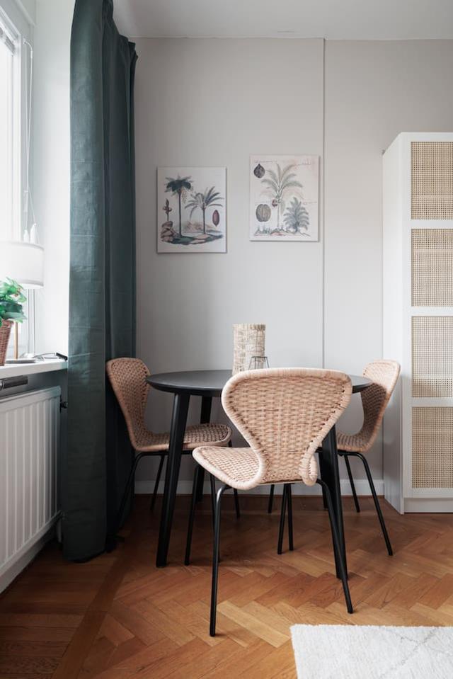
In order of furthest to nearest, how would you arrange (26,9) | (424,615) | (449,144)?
1. (449,144)
2. (26,9)
3. (424,615)

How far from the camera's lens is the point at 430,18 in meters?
2.66

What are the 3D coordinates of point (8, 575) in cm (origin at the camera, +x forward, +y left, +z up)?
(173, 83, -90)

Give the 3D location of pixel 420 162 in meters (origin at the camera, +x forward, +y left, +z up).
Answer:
(2.51, -1.07, 0.98)

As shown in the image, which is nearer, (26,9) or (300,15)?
(26,9)

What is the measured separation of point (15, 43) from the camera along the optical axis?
6.84 ft

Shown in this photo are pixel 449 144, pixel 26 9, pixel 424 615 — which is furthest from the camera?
pixel 449 144

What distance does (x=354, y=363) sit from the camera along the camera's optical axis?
2.82 m

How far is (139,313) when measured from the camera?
112 inches

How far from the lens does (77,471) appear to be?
191 cm

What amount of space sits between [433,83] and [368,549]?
9.06 ft

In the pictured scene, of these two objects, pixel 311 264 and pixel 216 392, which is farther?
pixel 311 264

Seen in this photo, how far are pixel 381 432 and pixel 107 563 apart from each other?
5.75 feet

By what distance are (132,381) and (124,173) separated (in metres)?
1.14

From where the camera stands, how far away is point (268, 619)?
1530 mm

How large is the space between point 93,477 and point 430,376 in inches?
71.5

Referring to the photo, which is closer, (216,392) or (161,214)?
(216,392)

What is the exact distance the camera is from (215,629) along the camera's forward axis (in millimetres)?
1479

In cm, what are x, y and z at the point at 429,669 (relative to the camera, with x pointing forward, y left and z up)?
(129, -58, -94)

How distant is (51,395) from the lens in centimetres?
194

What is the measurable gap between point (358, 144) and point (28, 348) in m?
2.27

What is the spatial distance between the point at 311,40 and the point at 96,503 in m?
2.92

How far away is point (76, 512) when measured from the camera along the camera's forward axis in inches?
75.6
